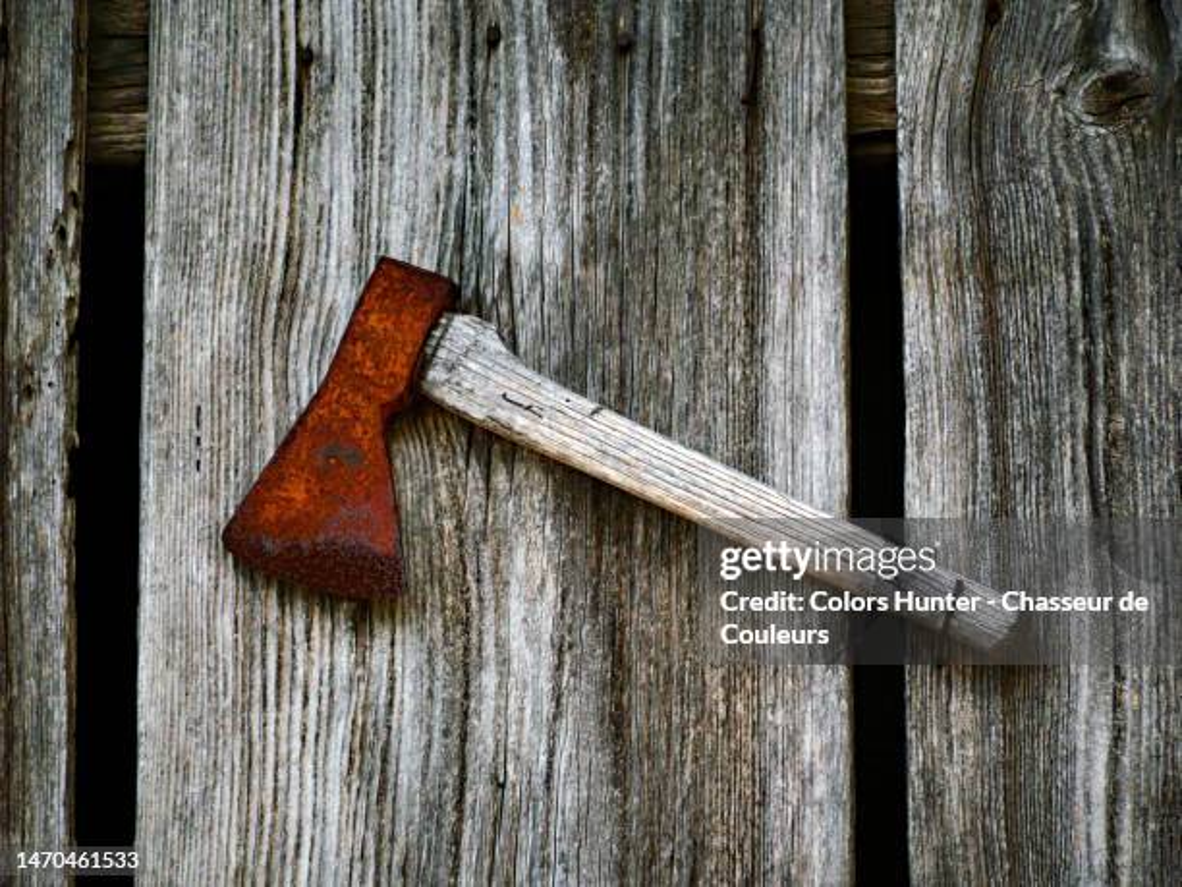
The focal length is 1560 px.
[request] Find the distance between the spot at x=182, y=103 and the camera. Use centimetres. A rough figure will do. Leave out the unit.
[reply] 73
[request] Tell me the distance between the axe @ x=530, y=410 and the wooden axe handle @ x=669, y=470. Use centimetres. A rough figure will do. Leave out the unit.
[reply] 7
[request] Depth to the axe, please. Use centimetres. A rough figure will do. Leave out the unit.
[reply] 68
